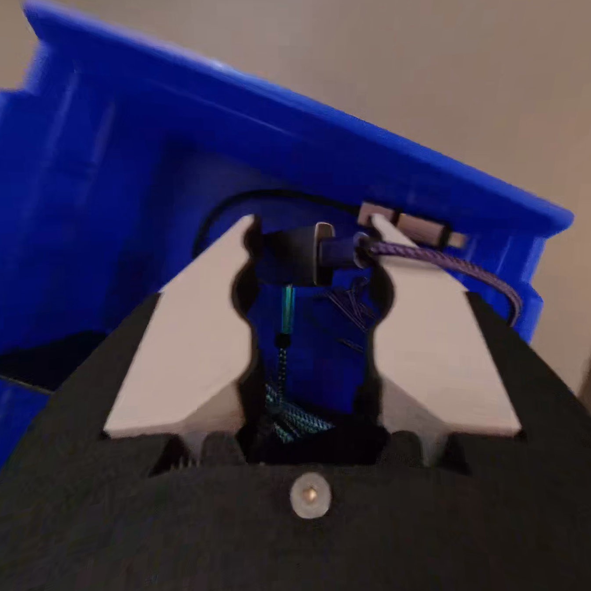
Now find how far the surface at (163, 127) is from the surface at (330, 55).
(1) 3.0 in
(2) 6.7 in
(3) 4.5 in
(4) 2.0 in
3
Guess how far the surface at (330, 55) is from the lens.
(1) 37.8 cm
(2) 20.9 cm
2
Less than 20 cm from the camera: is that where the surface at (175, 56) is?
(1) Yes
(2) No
1
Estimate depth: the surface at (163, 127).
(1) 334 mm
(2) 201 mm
2
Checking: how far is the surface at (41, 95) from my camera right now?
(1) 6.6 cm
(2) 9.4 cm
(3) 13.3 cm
3
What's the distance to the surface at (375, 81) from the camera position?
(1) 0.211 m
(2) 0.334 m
1
